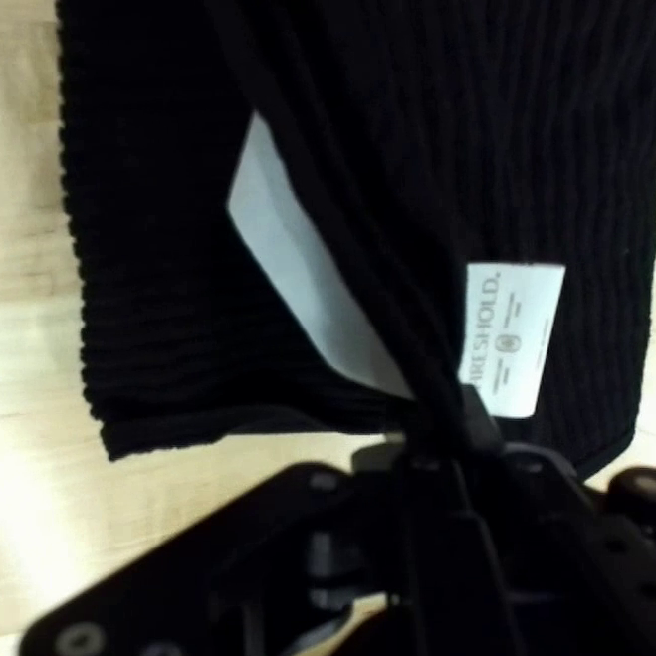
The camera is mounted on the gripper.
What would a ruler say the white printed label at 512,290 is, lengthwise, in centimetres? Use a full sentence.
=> Measured end to end, the white printed label at 512,290 is approximately 3.8 cm.
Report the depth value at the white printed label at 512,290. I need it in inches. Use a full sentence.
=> The distance from the camera to the white printed label at 512,290 is 6.8 in.
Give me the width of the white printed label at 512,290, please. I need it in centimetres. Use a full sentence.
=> The real width of the white printed label at 512,290 is roughly 2.0 cm.
